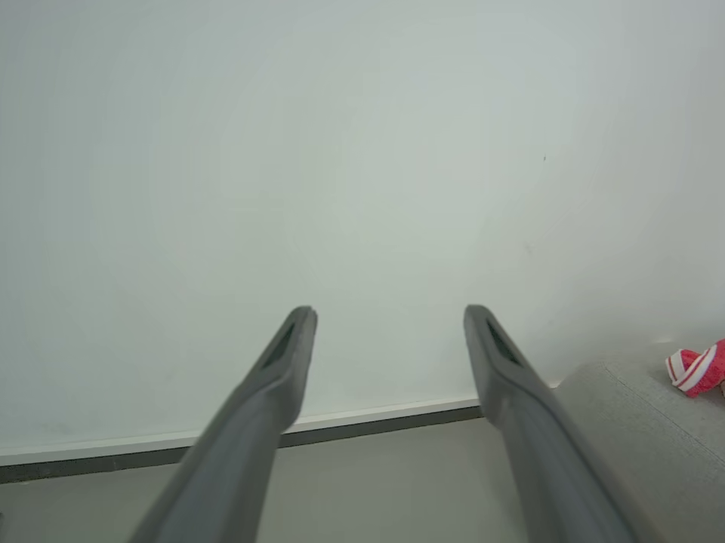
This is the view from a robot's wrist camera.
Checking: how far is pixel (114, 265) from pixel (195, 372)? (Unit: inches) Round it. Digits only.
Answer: 8
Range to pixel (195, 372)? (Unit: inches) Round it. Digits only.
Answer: 24
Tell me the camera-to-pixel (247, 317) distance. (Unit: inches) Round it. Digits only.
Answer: 23
